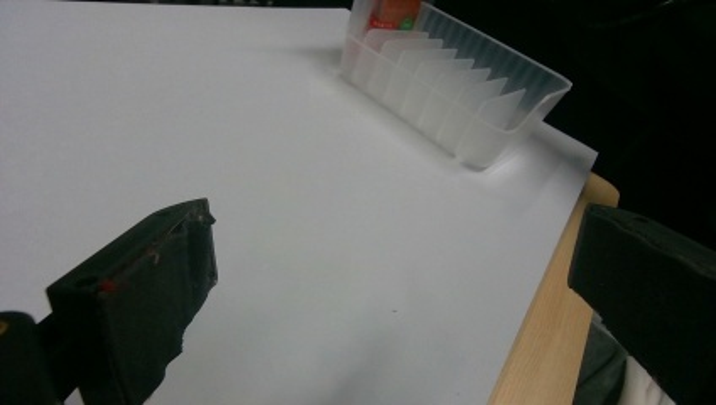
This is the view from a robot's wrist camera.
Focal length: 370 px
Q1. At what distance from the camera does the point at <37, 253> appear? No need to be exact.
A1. 7 in

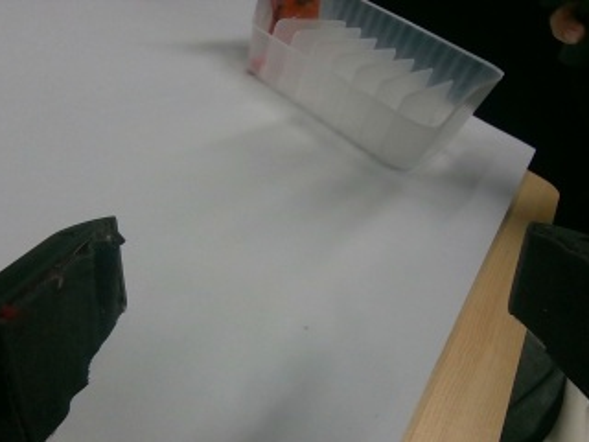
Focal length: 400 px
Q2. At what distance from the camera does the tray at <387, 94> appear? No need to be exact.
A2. 13 in

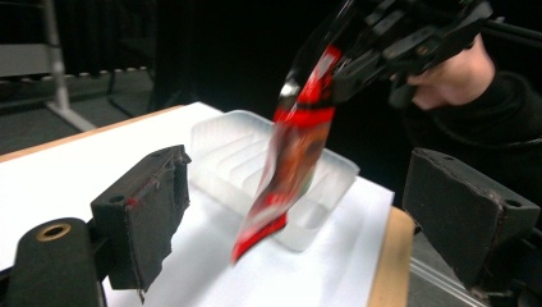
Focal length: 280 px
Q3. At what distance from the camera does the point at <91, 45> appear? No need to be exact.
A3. 81 in

